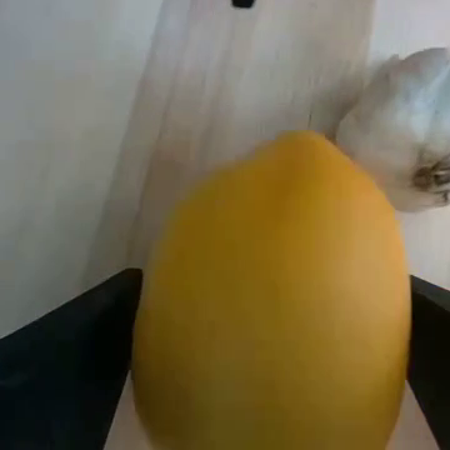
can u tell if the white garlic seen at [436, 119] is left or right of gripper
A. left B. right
B
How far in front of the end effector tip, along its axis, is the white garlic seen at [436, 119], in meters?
0.005 meters
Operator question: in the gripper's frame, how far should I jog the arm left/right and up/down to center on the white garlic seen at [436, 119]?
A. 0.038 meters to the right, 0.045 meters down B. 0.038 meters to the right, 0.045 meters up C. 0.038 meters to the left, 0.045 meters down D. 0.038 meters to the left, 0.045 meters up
B
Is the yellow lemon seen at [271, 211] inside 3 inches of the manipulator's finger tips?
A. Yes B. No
A
